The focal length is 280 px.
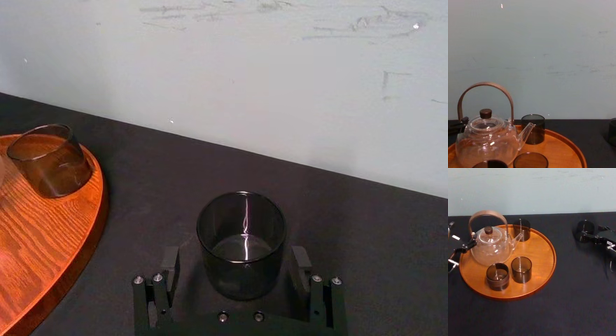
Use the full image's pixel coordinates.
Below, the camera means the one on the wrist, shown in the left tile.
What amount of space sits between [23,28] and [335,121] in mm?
487

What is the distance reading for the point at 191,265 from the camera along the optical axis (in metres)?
0.246

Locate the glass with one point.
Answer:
(242, 242)

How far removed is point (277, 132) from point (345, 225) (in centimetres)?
13.8

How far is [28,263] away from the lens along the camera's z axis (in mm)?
256

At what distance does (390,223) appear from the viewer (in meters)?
0.270

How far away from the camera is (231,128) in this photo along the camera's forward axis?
0.370 m

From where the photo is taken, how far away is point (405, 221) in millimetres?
271

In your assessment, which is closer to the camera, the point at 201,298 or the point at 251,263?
the point at 251,263

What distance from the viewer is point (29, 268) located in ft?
0.821

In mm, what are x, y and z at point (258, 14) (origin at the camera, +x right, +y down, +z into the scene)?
(33, -157, 272)

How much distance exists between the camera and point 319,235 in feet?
0.864

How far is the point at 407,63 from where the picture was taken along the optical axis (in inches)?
9.66

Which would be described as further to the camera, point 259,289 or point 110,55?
point 110,55

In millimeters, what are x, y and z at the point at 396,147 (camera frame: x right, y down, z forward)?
(183, -26, 293)

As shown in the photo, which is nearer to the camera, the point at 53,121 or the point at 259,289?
the point at 259,289

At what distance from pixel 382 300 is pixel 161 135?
33.3 cm

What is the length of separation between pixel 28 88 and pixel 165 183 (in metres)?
0.401
